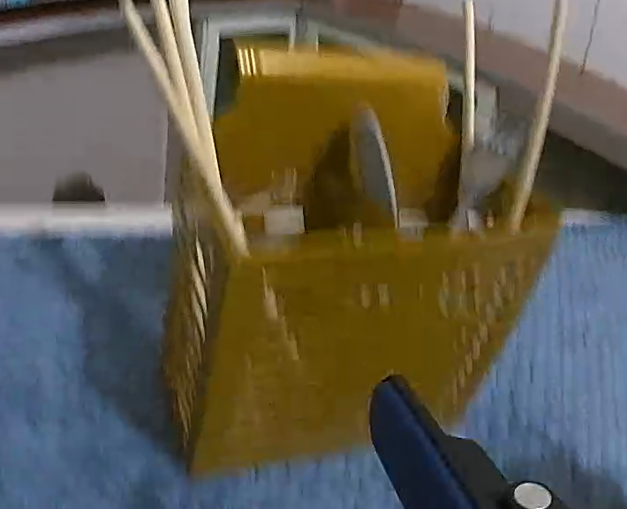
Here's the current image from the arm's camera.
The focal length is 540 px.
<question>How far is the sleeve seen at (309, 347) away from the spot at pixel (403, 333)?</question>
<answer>I don't see any sleeve in this image.</answer>
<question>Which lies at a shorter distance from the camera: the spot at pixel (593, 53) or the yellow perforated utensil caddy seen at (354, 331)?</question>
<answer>the yellow perforated utensil caddy seen at (354, 331)</answer>
